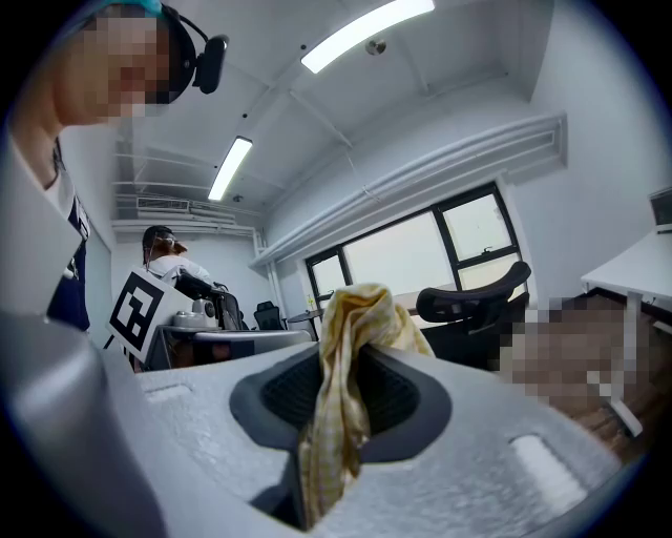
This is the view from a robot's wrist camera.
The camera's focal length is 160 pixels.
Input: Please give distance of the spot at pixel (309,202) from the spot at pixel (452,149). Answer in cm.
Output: Approximately 236.1 centimetres.
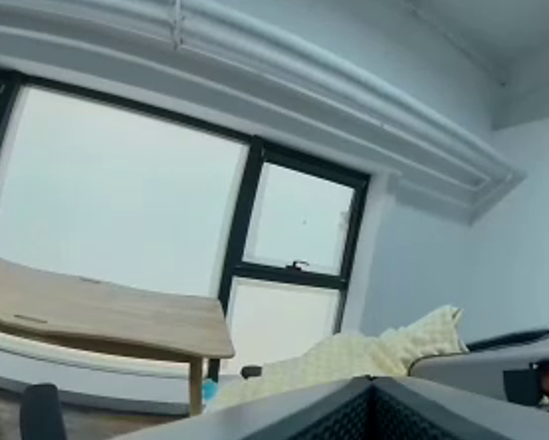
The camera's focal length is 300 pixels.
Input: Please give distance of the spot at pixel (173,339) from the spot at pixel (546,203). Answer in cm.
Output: Approximately 262.7 centimetres.
